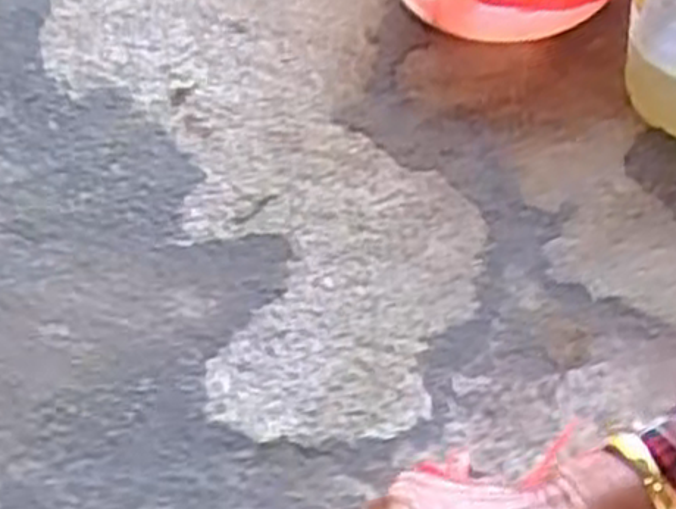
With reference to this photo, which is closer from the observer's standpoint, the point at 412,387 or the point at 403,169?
the point at 412,387

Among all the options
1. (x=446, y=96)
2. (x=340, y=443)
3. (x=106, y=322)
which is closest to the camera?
(x=340, y=443)

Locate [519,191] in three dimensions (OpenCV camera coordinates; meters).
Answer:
(0.194, -0.067, 1.198)

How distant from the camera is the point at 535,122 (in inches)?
48.80

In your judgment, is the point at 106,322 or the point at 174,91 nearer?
the point at 106,322

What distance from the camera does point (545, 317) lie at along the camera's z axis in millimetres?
1093

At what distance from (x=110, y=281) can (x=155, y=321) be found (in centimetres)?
8.3

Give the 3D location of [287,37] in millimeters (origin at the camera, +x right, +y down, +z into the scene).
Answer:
(-63, -267, 1379)

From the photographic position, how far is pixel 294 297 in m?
1.14

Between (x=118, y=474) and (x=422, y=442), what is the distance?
0.912ft

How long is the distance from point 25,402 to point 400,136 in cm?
48.1

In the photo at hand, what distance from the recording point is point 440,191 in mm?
1205

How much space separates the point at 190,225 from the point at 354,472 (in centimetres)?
34.3

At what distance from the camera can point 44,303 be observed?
1.18 m

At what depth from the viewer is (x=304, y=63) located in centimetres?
134.1

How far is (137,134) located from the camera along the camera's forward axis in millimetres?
1295

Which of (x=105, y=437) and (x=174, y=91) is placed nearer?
(x=105, y=437)

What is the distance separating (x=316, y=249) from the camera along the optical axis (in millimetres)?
1177

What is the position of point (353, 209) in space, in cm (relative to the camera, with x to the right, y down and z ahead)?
(1.7, -4.8, 120.4)

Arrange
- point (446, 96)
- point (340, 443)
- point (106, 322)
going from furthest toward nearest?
point (446, 96), point (106, 322), point (340, 443)

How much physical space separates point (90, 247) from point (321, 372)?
30.1cm

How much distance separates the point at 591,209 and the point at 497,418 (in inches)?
10.54

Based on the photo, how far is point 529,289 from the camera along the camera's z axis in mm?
1116
